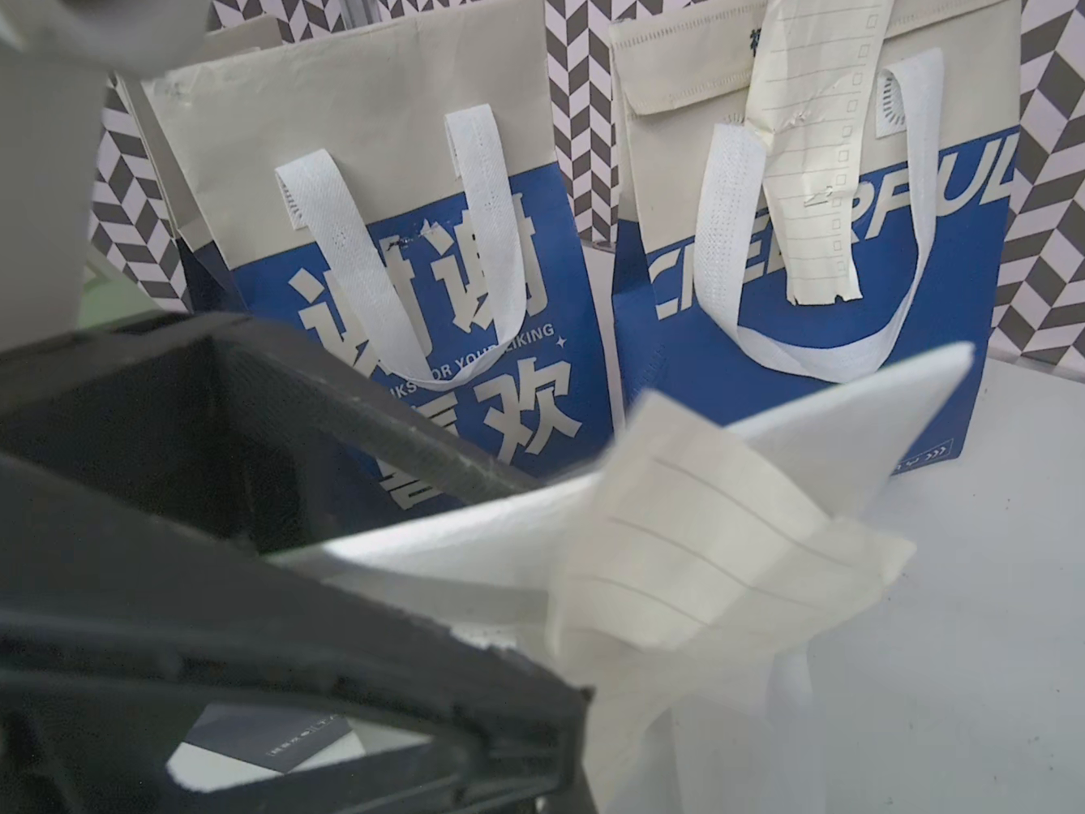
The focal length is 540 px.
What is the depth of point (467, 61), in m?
0.252
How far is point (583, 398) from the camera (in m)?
0.363
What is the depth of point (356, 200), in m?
0.266
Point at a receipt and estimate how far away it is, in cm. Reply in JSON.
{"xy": [828, 9], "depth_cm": 23.1}
